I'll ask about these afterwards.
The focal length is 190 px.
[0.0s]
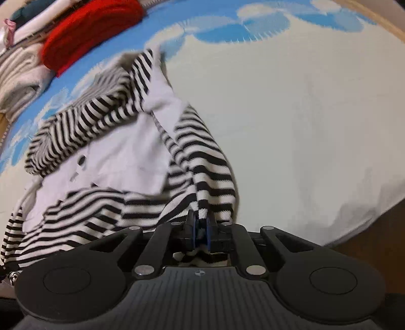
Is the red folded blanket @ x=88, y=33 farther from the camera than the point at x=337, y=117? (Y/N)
Y.

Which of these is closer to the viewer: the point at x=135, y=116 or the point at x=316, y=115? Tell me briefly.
That's the point at x=316, y=115.

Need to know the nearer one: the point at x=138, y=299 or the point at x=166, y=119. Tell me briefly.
I'd say the point at x=138, y=299.

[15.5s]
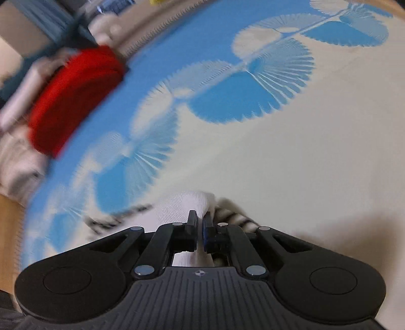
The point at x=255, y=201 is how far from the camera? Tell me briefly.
200 mm, roughly.

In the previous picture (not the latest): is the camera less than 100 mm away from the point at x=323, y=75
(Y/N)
N.

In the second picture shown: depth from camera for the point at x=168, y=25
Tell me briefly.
I'd say 884 mm.

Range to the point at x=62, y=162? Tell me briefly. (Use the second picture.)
Roughly 721 mm from the viewpoint.

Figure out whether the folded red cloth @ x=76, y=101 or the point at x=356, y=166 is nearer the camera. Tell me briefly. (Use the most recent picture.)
The point at x=356, y=166, it seems.

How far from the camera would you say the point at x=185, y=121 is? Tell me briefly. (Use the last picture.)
Somewhere near 334 mm.

